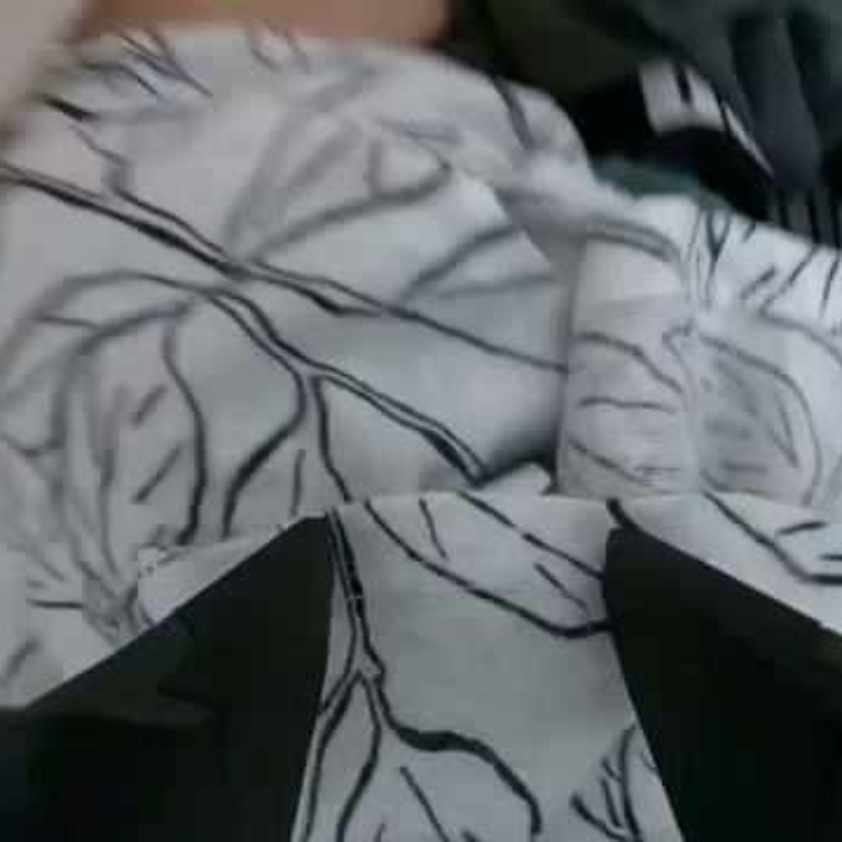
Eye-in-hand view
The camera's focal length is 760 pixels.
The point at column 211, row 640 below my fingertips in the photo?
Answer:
Yes.
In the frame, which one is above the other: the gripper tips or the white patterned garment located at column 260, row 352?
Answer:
In the frame, the white patterned garment located at column 260, row 352 is above the gripper tips.
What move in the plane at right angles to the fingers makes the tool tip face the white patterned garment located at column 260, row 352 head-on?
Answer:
In the plane at right angles to the fingers, the tool must move to align with the white patterned garment located at column 260, row 352 by 3.5 centimetres to the left and 2.3 centimetres up.
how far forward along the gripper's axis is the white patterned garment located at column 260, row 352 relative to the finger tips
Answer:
Along the gripper's pointing direction, the white patterned garment located at column 260, row 352 lies ahead of the fingertips by 2.7 centimetres.
